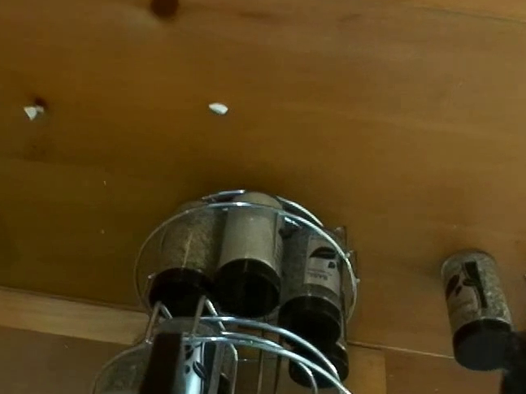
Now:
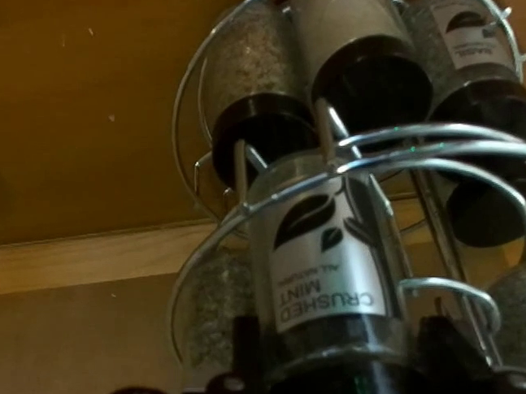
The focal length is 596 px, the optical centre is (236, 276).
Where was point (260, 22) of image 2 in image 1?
[204, 218]
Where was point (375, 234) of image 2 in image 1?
[208, 373]
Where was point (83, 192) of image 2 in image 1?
[68, 269]
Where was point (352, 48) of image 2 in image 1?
[243, 262]
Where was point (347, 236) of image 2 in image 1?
[192, 371]
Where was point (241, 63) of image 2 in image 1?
[183, 243]
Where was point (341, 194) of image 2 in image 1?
[198, 347]
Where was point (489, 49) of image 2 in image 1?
[326, 277]
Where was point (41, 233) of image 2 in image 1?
[28, 286]
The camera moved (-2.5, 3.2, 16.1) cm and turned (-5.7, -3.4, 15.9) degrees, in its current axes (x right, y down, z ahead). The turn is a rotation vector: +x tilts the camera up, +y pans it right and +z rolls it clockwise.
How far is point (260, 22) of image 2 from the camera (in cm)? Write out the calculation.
In image 1: (204, 218)
Lens distortion: small
Without the rotation = (204, 218) rotated by (5.7, 3.4, -15.9) degrees = (216, 165)
Shift in y = 165 - 22 = 143 px
Pixels from centre = 165 - 276 = -111 px
Depth = (focal length · move down - pixels from centre · move ahead) / shift = (596 · 3.2 - (-111) · 16.1) / 143 = (1907.2 - (-1787.1)) / 143 = 3694.3 / 143 = 25.8 cm
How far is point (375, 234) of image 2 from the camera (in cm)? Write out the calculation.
In image 1: (208, 373)
Lens distortion: small
Without the rotation = (208, 373) rotated by (5.7, 3.4, -15.9) degrees = (262, 313)
Shift in x = 262 - 375 = -113 px
Pixels from centre = 262 - 236 = 26 px
Depth = (focal length · move right - pixels from centre · move ahead) / shift = (596 · (-2.5) - 26 · 16.1) / (-113) = (-1490 - 418.6) / (-113) = -1908.6 / (-113) = 16.9 cm
